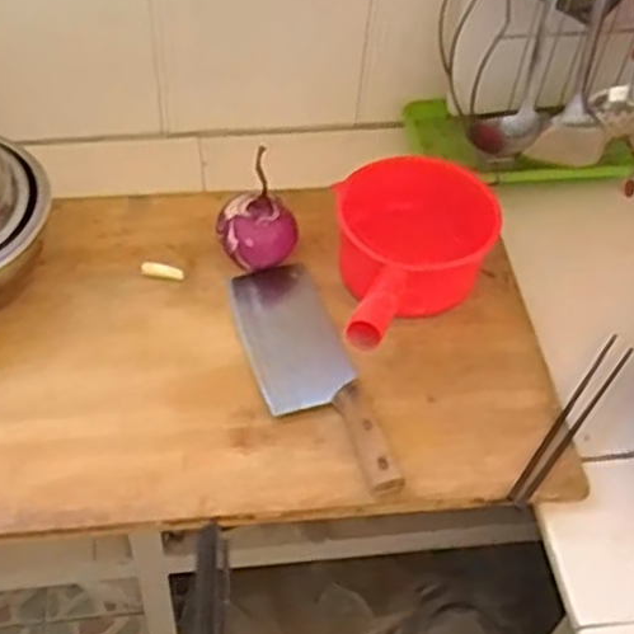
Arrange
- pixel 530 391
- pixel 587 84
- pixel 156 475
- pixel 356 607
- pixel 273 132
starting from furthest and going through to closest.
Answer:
pixel 356 607 → pixel 273 132 → pixel 587 84 → pixel 530 391 → pixel 156 475

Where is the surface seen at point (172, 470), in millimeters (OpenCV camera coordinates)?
(-133, 141, 774)

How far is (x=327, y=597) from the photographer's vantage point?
1376 mm

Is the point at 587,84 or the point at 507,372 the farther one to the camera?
the point at 587,84

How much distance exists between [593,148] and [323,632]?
0.828 m

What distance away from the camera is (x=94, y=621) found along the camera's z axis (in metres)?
1.442

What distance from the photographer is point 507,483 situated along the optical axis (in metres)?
0.773

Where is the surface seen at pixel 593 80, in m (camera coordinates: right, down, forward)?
(0.301, -0.256, 0.967)

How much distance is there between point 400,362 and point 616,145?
0.430 metres

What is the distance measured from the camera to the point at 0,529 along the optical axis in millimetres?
720

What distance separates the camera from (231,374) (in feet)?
2.763

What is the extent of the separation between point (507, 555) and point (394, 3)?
0.926 m

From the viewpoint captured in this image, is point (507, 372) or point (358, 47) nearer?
point (507, 372)

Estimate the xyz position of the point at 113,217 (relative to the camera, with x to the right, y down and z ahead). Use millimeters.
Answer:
(-227, -110, 959)

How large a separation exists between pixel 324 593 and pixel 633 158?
0.802 m

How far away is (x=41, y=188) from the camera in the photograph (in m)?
0.868

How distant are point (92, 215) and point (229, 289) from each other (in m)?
0.181

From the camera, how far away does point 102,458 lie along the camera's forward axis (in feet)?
2.543

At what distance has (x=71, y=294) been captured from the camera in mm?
894

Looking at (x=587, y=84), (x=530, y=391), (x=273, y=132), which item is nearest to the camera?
(x=530, y=391)

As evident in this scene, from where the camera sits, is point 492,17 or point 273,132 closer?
point 492,17

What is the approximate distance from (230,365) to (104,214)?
0.249m

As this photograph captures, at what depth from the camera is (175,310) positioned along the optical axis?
89.5 centimetres
